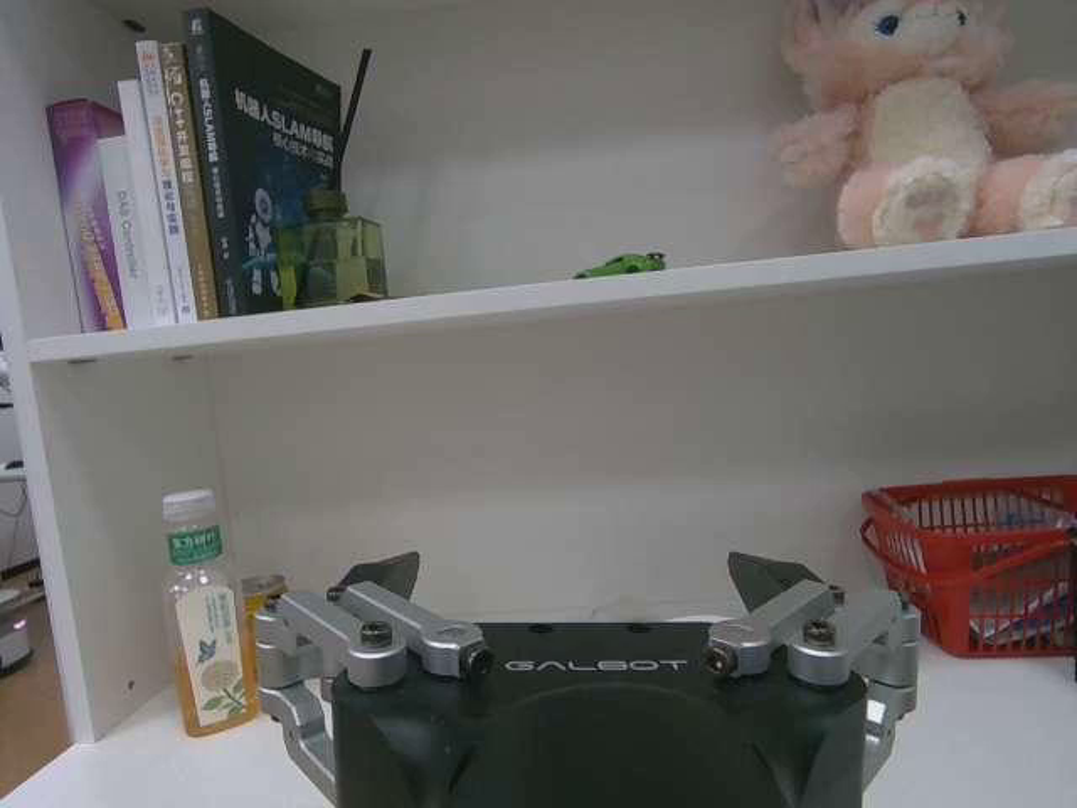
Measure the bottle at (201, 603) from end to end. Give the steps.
Actual size ≈ 20.6 cm
Edges: (183, 492), (223, 729)
Size in pixels = √((223 − 183)² + (729 − 492)²) = 240 px
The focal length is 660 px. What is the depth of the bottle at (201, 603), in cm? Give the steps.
Distance = focal length × actual size / size in pixels = 660 × 20.6 / 240 = 56.7 cm
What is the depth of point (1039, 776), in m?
0.419
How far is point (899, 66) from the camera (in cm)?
55.5
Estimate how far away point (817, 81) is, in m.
0.596
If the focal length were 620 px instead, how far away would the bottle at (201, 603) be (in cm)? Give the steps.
Distance = focal length × actual size / size in pixels = 620 × 20.6 / 240 = 53.2 cm
